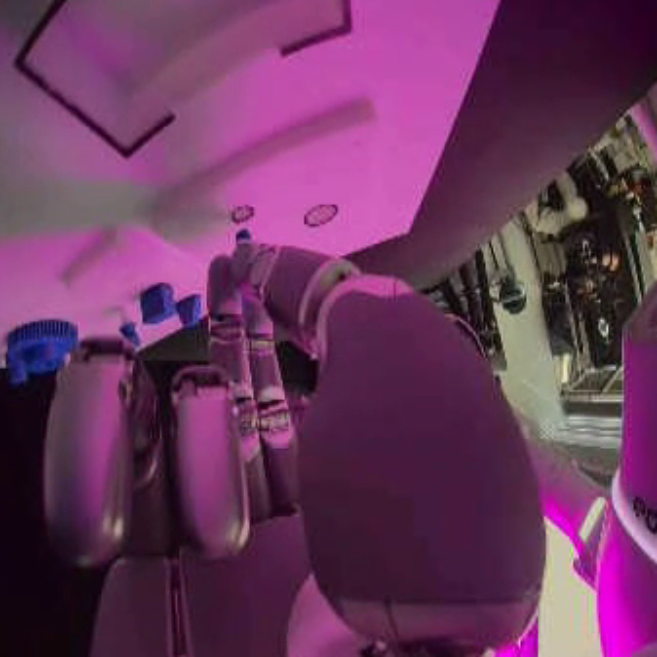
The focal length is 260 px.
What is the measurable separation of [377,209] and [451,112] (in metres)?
0.086

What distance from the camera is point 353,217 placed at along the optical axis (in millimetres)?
191

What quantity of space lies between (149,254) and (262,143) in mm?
83

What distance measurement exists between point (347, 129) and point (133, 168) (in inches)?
3.57

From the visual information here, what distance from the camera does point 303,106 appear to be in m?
0.090

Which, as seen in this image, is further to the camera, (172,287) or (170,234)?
(172,287)

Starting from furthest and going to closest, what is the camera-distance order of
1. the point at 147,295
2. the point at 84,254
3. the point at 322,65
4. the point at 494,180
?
the point at 494,180 > the point at 147,295 > the point at 84,254 > the point at 322,65

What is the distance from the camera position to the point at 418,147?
0.138 m

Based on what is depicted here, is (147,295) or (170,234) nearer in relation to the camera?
(170,234)

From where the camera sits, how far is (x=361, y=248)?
0.260 meters

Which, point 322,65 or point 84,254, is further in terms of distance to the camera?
point 84,254

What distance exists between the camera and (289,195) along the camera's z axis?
0.439 ft

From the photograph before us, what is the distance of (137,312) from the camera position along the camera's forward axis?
0.172m

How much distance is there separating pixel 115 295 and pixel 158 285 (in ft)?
0.105

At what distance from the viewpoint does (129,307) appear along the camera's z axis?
0.161 m

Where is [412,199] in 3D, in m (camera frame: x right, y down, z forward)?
(0.068, -0.084, 0.200)

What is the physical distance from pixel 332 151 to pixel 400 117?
3.6 cm

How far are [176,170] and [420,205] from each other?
0.190 meters

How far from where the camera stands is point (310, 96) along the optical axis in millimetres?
86

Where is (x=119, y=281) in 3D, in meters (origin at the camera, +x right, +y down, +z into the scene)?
(-0.129, -0.027, 0.132)

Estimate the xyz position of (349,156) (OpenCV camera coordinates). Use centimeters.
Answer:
(1.2, -7.1, 12.6)

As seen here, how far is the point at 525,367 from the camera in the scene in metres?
2.335

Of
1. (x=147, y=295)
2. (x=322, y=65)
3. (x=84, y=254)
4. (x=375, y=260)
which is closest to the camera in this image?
(x=322, y=65)
